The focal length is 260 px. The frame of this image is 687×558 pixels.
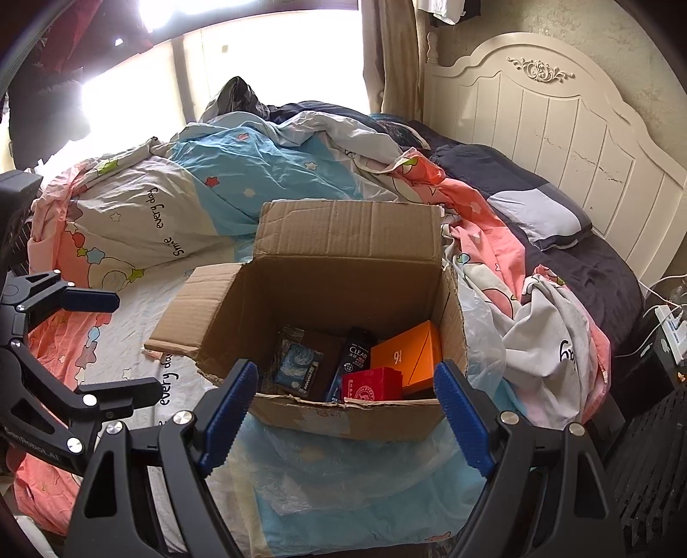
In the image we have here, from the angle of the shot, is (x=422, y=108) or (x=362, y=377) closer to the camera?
(x=362, y=377)

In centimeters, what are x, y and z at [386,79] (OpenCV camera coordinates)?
(21.4, -109.6, 100.2)

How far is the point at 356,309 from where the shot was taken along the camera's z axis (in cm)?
35.4

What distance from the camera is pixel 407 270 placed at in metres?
0.298

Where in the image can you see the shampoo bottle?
[356,356]

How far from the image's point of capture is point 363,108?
119.1 cm

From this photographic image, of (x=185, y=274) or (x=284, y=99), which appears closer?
(x=185, y=274)

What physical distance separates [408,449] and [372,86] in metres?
1.490

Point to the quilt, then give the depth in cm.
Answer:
(128, 214), 47.1 cm

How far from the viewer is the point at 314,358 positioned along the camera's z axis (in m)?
0.338

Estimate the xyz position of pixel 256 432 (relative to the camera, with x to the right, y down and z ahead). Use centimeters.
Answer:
(-11.7, 18.5, 30.5)

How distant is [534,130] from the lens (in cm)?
68.6

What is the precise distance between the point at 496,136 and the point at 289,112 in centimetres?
90.6

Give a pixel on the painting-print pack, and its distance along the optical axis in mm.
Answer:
[298, 371], 322 mm

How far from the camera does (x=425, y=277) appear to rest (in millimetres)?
300

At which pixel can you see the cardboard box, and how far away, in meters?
(343, 274), 0.315 meters

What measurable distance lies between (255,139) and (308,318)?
1.567 ft

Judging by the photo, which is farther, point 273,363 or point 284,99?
point 284,99

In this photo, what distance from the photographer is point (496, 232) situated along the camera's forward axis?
522 mm

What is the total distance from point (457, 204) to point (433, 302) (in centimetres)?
38.9

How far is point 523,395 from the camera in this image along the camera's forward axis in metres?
0.295
